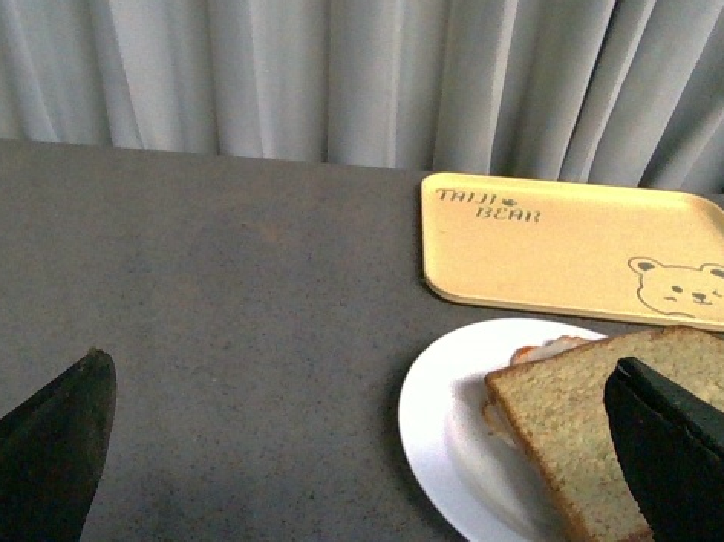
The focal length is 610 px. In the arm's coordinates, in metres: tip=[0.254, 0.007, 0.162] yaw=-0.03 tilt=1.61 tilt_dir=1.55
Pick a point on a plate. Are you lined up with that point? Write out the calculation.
Plate: at (479, 481)
Spot straight below the gripper: below the picture
Error right in the picture ≈ 0.102 m
Error up in the picture ≈ 0.169 m
Picture right, in the arm's axes = (cos(yaw), sin(yaw)) = (cos(-0.03), sin(-0.03)) = (1.000, -0.030)
Picture up, in the arm's axes = (-sin(yaw), cos(yaw)) = (0.030, 1.000)
Move = error right · picture right + error up · picture up = 0.102 · (1.000, -0.030) + 0.169 · (0.030, 1.000) = (0.107, 0.166) m
New position = tip + move = (0.254, 0.007) + (0.107, 0.166) = (0.361, 0.173) m
Length of the move = √(0.107² + 0.166²) = 0.197 m
Lined up (within 0.02 m)? 0.197 ≥ 0.02, so no
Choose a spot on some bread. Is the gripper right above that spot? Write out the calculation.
Bread: at (551, 400)
Spot straight below the gripper: below the picture
Error right in the picture ≈ 0.141 m
Error up in the picture ≈ 0.189 m
Picture right, in the arm's axes = (cos(yaw), sin(yaw)) = (cos(-0.03), sin(-0.03)) = (1.000, -0.030)
Picture up, in the arm's axes = (-sin(yaw), cos(yaw)) = (0.030, 1.000)
Move = error right · picture right + error up · picture up = 0.141 · (1.000, -0.030) + 0.189 · (0.030, 1.000) = (0.147, 0.185) m
New position = tip + move = (0.254, 0.007) + (0.147, 0.185) = (0.401, 0.192) m
Length of the move = √(0.147² + 0.185²) = 0.236 m
Lined up (within 0.02 m)? 0.236 ≥ 0.02, so no
